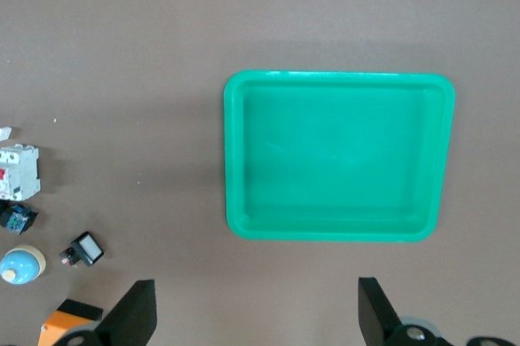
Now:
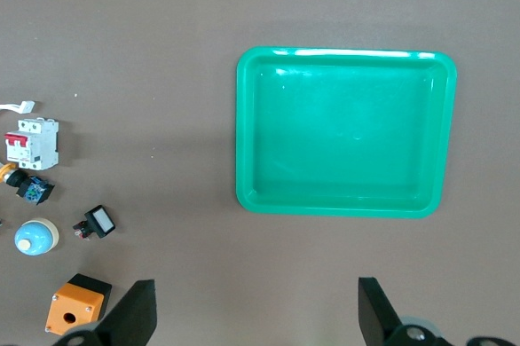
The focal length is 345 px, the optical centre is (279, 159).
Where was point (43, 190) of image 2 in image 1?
[25, 219]
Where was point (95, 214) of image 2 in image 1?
[81, 242]
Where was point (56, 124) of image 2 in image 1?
[36, 151]
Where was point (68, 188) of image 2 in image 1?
[53, 215]
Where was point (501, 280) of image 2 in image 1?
[496, 298]
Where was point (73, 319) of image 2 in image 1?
out of view
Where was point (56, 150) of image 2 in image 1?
[37, 177]
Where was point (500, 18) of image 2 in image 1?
[501, 36]
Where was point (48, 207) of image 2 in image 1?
[32, 234]
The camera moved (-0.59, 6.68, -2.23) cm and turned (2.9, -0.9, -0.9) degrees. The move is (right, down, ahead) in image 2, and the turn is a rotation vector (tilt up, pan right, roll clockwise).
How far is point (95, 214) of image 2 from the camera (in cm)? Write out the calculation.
In image 1: (81, 242)
Lens distortion: small
With the camera's turn undone = (81, 242) rotated by (-2.9, 0.9, 0.9) degrees = (84, 257)
Shift in y = 257 - 214 = 43 px
Pixels from centre = 257 - 159 = 98 px
Depth = (focal length * move down - pixels from centre * move ahead) / shift = (345 * 6.68 - 98 * (-2.23)) / 43 = (2304.6 - (-218.54)) / 43 = 2523.14 / 43 = 58.7 cm
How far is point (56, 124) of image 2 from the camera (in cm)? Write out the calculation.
In image 1: (36, 151)
Lens distortion: small
With the camera's turn undone = (36, 151) rotated by (-2.9, 0.9, 0.9) degrees = (44, 165)
Shift in y = 165 - 124 = 41 px
Pixels from centre = 165 - 159 = 6 px
Depth = (focal length * move down - pixels from centre * move ahead) / shift = (345 * 6.68 - 6 * (-2.23)) / 41 = (2304.6 - (-13.38)) / 41 = 2317.98 / 41 = 56.5 cm
